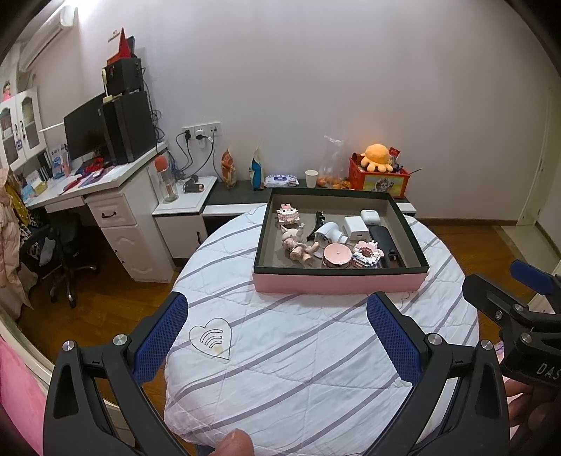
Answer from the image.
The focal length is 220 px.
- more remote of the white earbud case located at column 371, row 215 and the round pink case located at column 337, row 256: the white earbud case
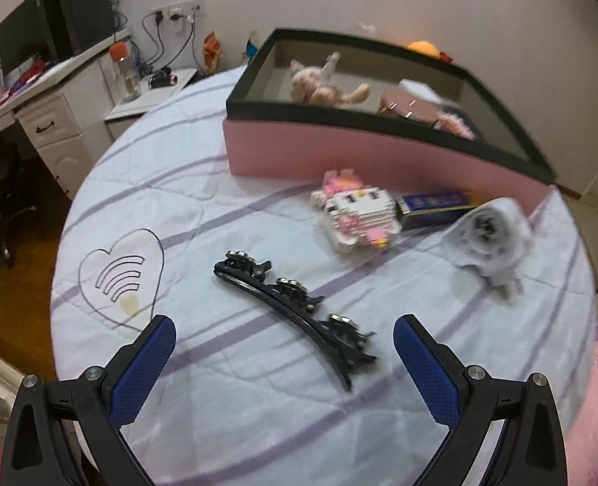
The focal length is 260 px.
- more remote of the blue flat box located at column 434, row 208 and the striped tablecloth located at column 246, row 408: the blue flat box
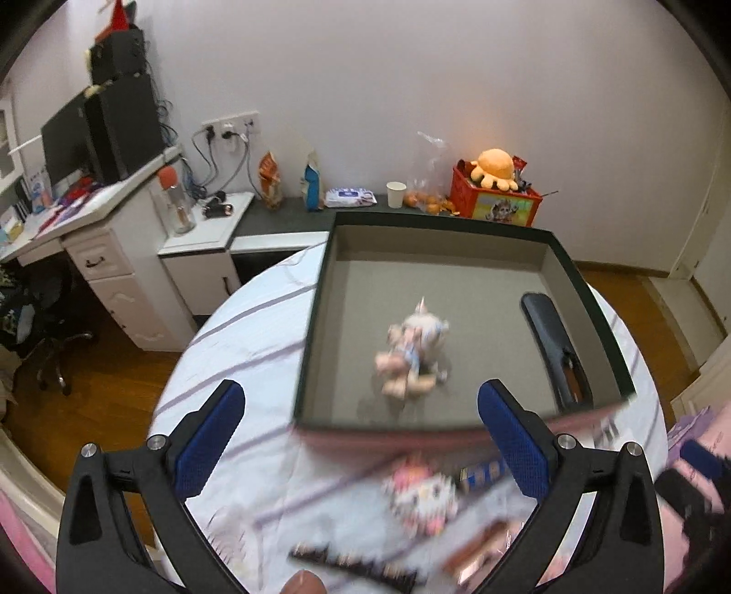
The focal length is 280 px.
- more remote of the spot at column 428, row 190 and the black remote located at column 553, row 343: the spot at column 428, row 190
